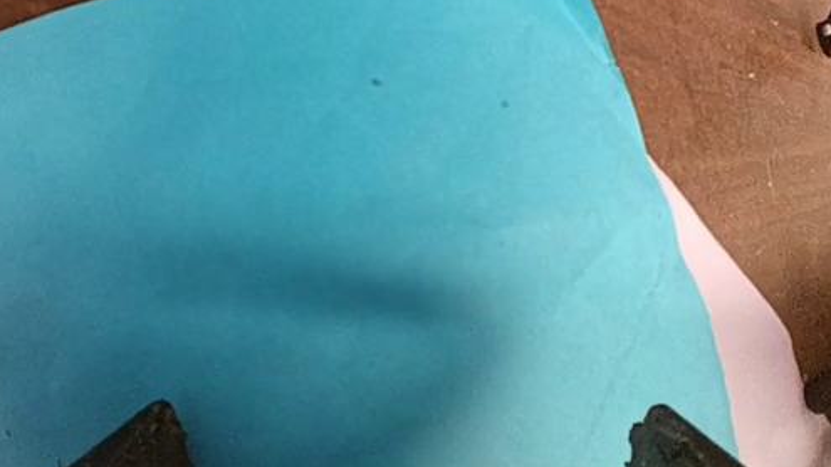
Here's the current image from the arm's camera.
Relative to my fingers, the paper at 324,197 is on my left.
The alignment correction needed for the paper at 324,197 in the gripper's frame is 1.8 centimetres to the left and 3.0 centimetres up.
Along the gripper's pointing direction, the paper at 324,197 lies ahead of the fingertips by 4.0 centimetres.
